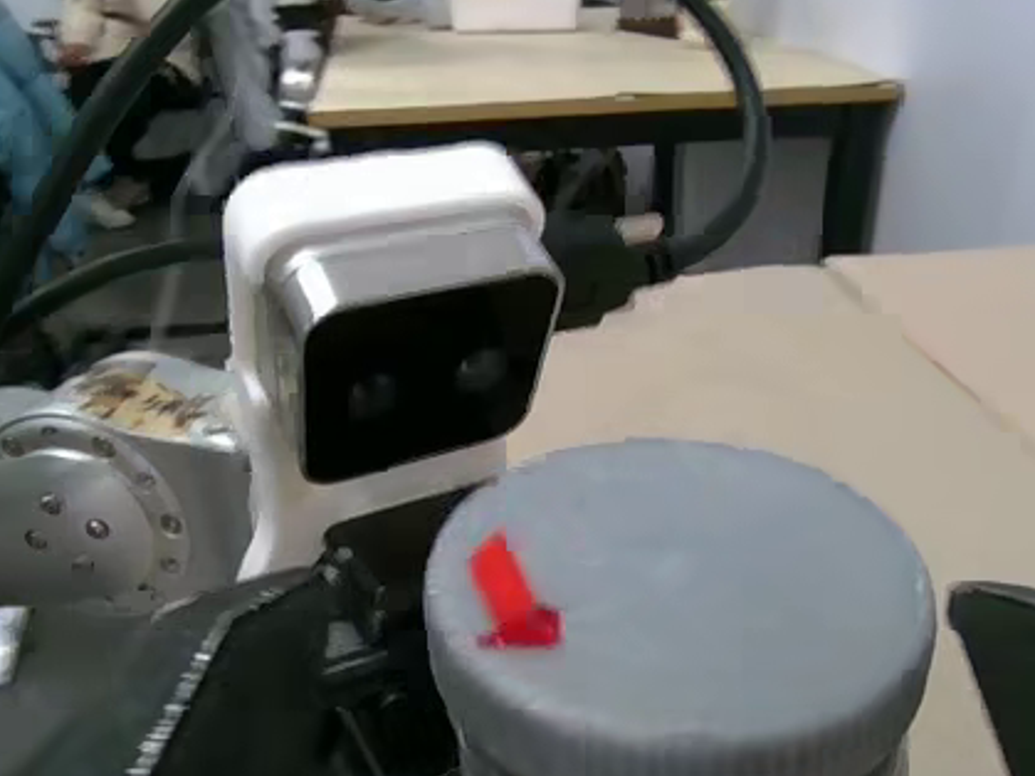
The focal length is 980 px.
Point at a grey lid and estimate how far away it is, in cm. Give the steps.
Pixel: (737, 670)
Edge pixels: (428, 627), (932, 627)
Size in the image = 932 − 428 = 504 px
True size ≈ 4.6 cm
Depth = focal length × true size / size in the image = 980 × 4.6 / 504 = 8.9 cm
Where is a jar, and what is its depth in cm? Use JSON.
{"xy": [687, 772], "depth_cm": 7.6}
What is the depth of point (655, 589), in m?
0.091
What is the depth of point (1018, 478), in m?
0.434
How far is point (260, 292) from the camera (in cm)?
13.7
